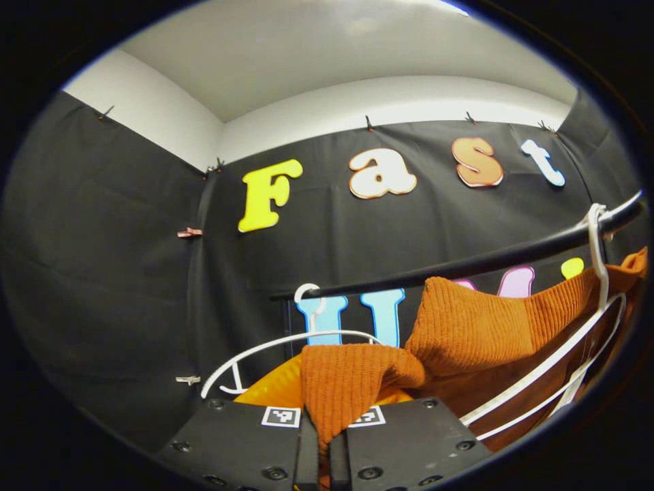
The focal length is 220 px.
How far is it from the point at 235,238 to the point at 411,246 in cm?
65.4

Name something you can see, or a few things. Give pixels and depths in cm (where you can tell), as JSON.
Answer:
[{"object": "black rail", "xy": [464, 262], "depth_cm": 16.0}, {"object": "white hanger", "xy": [547, 367]}, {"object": "orange ribbed knit garment", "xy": [471, 327]}]

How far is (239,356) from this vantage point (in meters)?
0.243

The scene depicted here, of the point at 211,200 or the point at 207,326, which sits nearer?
the point at 207,326

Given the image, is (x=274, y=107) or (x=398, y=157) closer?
(x=398, y=157)

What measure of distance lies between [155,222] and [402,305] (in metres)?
0.999

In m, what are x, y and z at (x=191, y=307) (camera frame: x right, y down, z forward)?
(-0.585, 0.305, 0.776)

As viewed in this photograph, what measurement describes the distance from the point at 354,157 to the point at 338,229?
13.36 inches

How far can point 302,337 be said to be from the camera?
0.998 feet

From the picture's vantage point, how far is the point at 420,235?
595 mm

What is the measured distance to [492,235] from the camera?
51.7 cm

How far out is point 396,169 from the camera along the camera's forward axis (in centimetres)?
68.9

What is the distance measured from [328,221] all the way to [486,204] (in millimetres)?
530

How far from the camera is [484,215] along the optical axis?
540 millimetres

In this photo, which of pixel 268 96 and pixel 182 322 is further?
pixel 268 96

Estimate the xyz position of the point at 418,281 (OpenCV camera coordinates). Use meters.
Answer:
(0.087, 0.039, 0.191)

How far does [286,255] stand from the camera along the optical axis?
0.720 m

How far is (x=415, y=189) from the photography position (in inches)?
25.26
